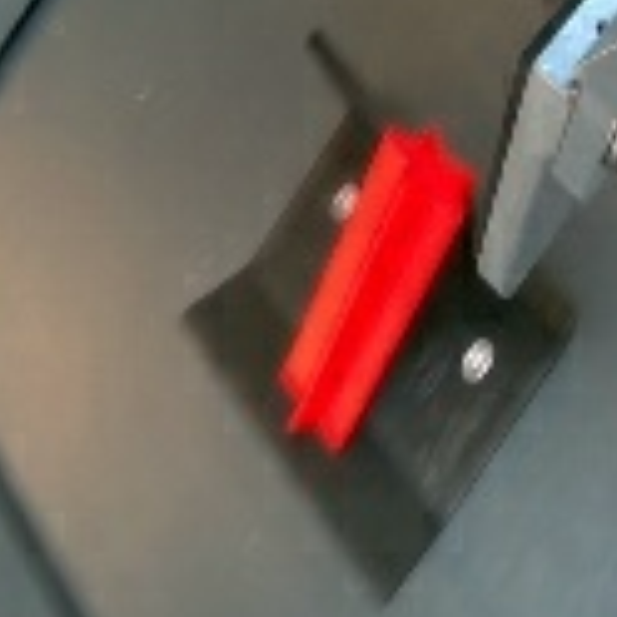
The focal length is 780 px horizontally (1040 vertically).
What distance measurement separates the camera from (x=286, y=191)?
0.361 m

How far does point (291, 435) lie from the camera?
0.318 meters

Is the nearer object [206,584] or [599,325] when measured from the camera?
[599,325]

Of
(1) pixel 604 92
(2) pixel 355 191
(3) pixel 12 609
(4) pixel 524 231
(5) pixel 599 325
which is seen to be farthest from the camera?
(3) pixel 12 609

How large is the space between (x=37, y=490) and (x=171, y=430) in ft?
0.249

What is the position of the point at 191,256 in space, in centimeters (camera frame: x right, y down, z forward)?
(-5.6, -1.9, 37.2)

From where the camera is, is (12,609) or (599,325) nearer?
(599,325)

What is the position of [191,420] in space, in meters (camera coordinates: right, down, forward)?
(-0.055, 0.038, 0.366)

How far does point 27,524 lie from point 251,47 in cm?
20.7

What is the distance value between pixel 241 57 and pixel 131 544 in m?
0.181

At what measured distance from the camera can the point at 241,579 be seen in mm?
354

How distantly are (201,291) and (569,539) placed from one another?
178mm

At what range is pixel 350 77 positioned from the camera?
0.948 feet

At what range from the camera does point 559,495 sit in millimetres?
318

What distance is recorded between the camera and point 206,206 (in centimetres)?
37.2

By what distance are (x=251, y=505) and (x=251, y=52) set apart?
0.524ft

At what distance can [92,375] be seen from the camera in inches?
15.08

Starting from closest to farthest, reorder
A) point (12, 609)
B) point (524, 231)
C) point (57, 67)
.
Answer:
1. point (524, 231)
2. point (12, 609)
3. point (57, 67)

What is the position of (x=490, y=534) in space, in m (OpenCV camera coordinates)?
(0.073, 0.068, 0.325)

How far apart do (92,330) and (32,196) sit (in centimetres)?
6.6

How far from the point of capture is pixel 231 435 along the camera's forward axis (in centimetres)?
36.0

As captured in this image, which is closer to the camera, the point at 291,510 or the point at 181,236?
the point at 291,510

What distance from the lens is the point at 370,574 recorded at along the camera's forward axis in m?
0.300
